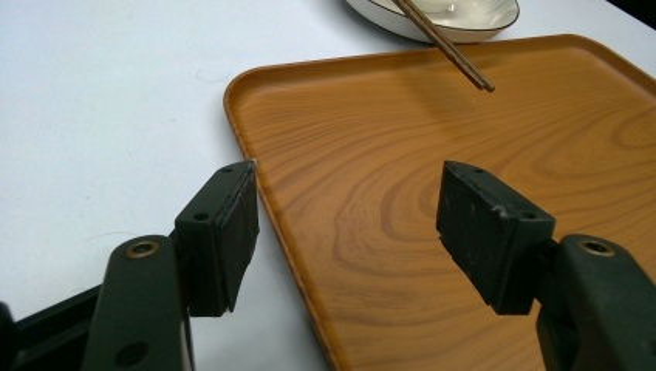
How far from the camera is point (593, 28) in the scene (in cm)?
39.2

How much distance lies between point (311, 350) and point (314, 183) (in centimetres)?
7.9

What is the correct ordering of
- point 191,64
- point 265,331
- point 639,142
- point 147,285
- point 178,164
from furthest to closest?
point 639,142 > point 191,64 > point 178,164 > point 265,331 > point 147,285

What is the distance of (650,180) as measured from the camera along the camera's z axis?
9.04 inches

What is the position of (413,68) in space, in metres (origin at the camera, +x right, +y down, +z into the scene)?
(0.066, -0.088, 0.252)

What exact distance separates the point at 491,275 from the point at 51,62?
0.816ft

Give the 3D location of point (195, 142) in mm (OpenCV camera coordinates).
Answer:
(-71, -23, 181)

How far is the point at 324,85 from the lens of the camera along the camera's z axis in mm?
223

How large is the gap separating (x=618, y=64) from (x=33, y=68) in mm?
468

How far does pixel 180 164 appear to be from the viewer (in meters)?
0.171

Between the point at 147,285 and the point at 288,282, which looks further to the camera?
the point at 288,282

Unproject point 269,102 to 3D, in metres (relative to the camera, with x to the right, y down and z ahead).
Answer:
(-0.034, -0.050, 0.205)

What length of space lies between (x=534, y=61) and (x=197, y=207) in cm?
33.4

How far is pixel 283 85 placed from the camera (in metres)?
0.216

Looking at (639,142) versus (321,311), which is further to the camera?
(639,142)

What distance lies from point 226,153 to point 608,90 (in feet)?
1.103

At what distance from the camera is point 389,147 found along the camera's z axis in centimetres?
19.9

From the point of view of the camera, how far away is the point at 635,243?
190 mm

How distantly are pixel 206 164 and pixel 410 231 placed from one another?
0.110m

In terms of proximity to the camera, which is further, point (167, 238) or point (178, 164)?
point (178, 164)

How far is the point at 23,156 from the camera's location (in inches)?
6.08

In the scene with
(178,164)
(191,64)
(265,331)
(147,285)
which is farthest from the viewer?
(191,64)

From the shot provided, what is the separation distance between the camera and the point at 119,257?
0.067 meters
